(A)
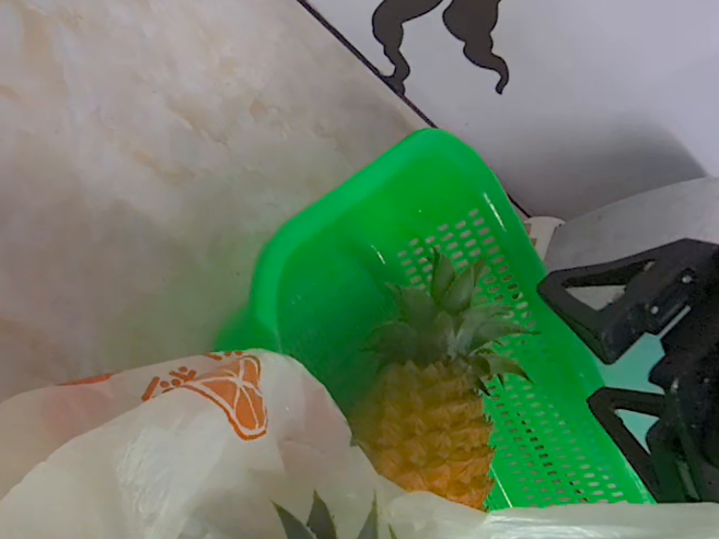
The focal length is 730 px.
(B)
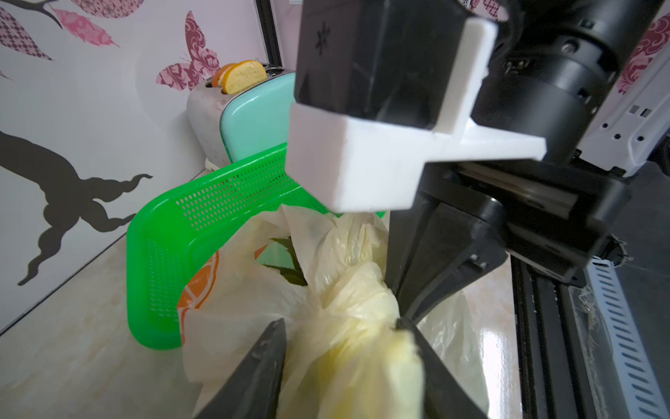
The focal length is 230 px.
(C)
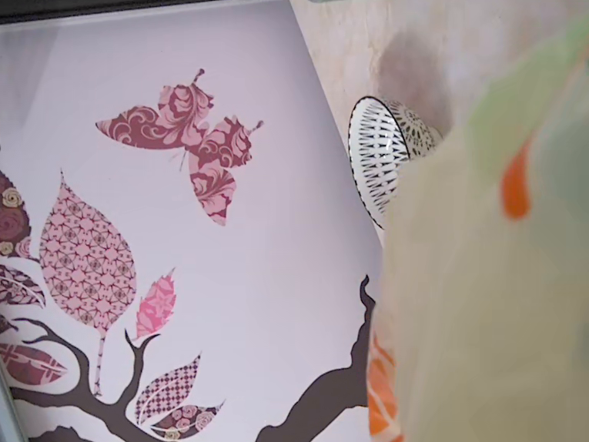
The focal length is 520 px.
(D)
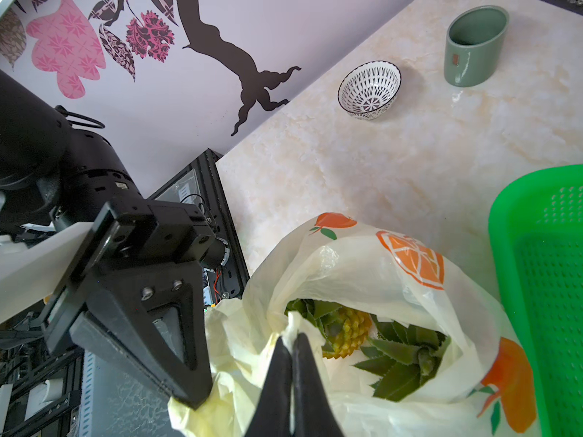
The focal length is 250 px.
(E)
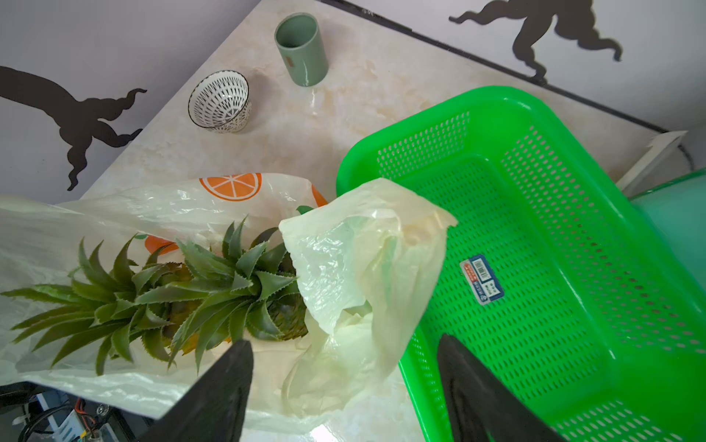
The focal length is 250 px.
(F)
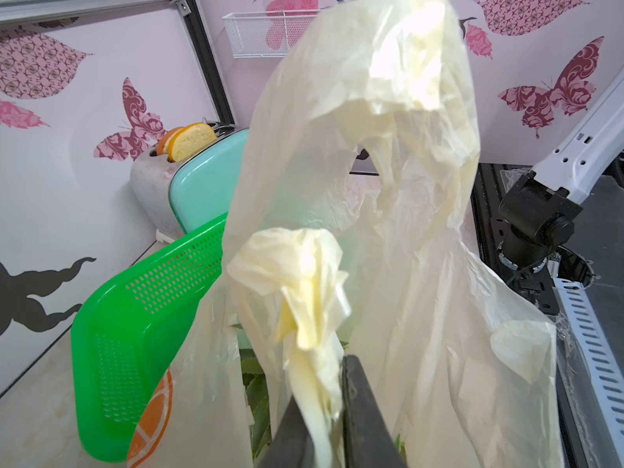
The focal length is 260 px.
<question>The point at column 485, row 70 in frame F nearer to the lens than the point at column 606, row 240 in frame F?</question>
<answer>No.</answer>
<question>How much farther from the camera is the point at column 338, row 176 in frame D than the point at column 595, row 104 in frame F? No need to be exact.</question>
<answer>19 centimeters.</answer>
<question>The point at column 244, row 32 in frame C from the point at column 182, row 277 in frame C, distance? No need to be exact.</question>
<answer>32 centimeters.</answer>
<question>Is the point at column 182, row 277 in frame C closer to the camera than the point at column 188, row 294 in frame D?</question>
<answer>No.</answer>
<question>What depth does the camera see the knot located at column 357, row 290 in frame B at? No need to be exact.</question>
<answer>11 centimeters.</answer>
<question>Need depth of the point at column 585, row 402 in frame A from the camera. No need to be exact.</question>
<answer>60 centimeters.</answer>
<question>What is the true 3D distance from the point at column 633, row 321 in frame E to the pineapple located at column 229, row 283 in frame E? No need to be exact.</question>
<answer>41 centimeters.</answer>
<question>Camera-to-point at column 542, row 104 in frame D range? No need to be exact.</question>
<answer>37 centimeters.</answer>
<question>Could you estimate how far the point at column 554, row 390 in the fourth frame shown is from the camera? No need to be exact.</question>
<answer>28 centimeters.</answer>
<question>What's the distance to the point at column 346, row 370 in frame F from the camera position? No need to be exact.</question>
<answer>8 centimeters.</answer>
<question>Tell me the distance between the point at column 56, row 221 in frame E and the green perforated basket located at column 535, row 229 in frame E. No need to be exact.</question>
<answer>51 centimeters.</answer>
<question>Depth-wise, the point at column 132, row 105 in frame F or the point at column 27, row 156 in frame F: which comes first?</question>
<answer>The point at column 27, row 156 in frame F.</answer>
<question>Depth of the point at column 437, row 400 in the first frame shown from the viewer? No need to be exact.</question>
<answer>48 centimeters.</answer>
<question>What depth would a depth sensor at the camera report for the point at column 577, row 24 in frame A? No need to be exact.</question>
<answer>68 centimeters.</answer>
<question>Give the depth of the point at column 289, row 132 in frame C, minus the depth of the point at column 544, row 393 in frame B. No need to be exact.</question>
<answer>44 centimeters.</answer>
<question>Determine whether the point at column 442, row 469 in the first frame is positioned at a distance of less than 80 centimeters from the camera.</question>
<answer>Yes.</answer>
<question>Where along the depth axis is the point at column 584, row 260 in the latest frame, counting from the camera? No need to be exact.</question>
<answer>42 centimeters.</answer>
